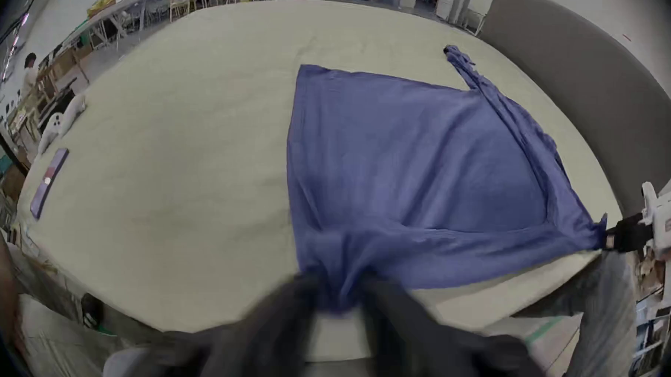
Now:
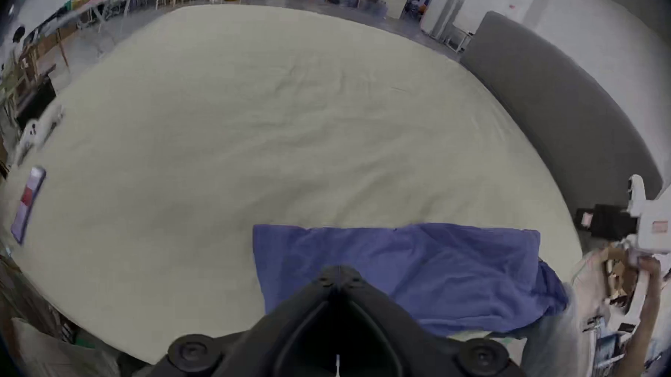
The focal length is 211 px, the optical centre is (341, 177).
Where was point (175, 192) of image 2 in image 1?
[196, 140]
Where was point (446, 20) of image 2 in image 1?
[460, 4]
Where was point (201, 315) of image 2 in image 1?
[209, 259]
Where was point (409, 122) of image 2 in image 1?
[435, 79]
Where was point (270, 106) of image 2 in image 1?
[293, 68]
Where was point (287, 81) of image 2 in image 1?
[308, 49]
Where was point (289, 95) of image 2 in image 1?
[311, 59]
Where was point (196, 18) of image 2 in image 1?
[213, 16]
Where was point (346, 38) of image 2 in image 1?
[362, 18]
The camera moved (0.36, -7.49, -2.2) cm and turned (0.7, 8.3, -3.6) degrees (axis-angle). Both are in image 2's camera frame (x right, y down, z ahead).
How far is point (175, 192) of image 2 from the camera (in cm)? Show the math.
Same point in image 1: (196, 140)
Lens distortion: too large to triangulate
Estimated depth ≈ 21.6 cm
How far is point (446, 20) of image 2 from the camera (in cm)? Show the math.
Same point in image 1: (460, 4)
Lens distortion: too large to triangulate
Estimated depth ≈ 481.8 cm
